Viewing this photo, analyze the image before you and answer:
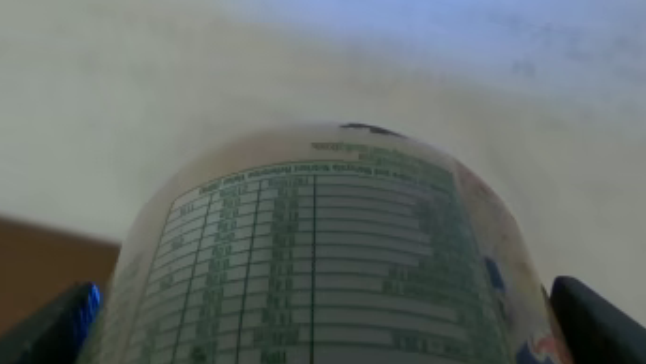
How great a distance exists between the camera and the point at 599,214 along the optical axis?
0.240m

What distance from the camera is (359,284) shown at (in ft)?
0.233

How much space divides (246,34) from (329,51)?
0.092ft

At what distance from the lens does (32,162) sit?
9.47 inches

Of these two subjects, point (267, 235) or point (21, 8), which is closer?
point (267, 235)

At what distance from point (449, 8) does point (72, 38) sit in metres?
0.127

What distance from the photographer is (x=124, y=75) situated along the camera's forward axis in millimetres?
212

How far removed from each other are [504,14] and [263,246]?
144mm

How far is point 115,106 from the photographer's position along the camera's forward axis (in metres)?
0.220

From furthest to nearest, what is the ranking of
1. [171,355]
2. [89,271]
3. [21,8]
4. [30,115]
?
[89,271] → [30,115] → [21,8] → [171,355]

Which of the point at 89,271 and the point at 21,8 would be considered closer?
the point at 21,8

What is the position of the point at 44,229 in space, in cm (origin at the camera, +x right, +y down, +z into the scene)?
(-12.0, 2.0, 26.4)

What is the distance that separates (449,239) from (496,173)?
0.516 feet

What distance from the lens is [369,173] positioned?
8.5 cm

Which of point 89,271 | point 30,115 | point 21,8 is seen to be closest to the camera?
point 21,8

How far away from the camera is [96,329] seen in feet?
0.269

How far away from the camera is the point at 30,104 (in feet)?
0.728

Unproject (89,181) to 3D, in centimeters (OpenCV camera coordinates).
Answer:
(-9.4, -0.1, 24.5)

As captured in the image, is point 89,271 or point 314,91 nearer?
point 314,91

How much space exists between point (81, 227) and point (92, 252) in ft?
0.041

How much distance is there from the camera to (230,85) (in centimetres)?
21.2

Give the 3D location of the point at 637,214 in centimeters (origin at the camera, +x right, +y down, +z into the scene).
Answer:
(12.3, 1.3, 23.9)

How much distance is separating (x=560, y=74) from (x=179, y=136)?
0.450 ft
